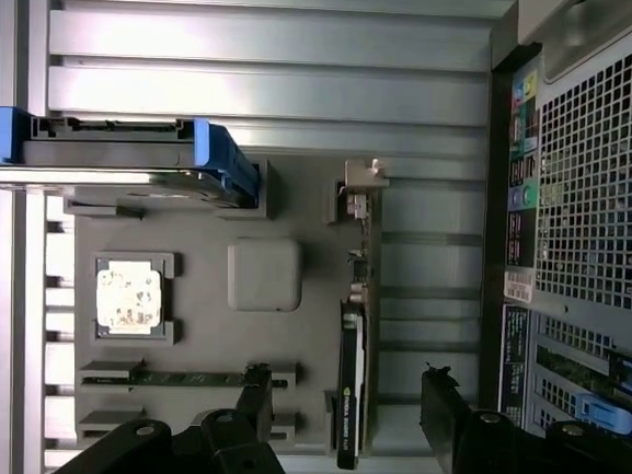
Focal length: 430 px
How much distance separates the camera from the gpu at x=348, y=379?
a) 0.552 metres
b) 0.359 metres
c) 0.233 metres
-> c
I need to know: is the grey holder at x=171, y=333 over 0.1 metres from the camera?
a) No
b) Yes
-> b
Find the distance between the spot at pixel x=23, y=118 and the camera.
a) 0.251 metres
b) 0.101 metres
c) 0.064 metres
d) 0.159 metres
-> d
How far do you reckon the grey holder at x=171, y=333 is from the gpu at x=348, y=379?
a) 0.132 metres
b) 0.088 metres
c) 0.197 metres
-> a
